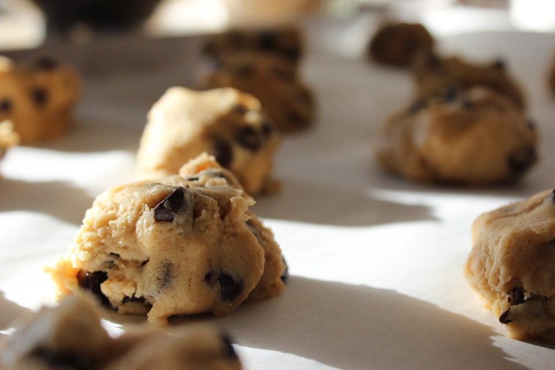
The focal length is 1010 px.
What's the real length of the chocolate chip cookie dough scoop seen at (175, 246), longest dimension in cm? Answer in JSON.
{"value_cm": 4.5}
